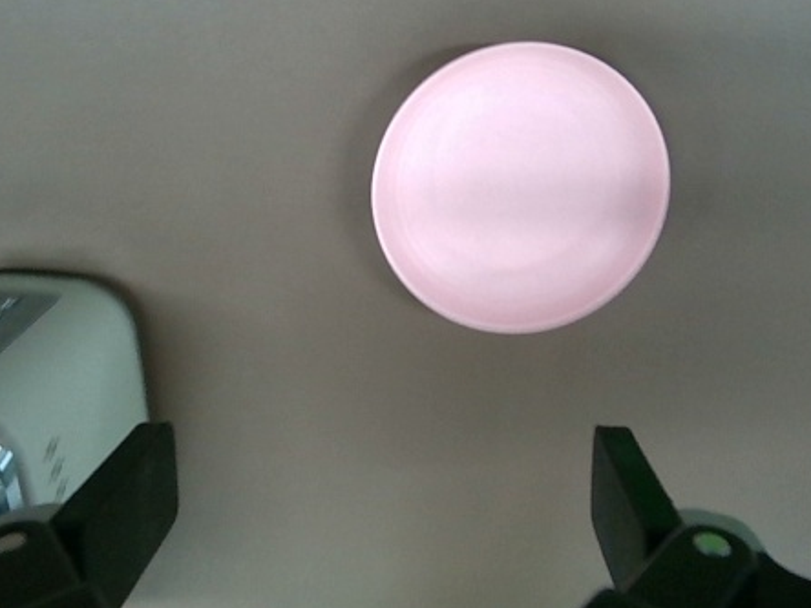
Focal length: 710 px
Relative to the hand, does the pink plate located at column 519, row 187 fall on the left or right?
right
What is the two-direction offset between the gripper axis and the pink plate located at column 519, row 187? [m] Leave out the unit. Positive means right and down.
[0.074, -0.043]
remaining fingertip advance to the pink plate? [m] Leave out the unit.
0.335
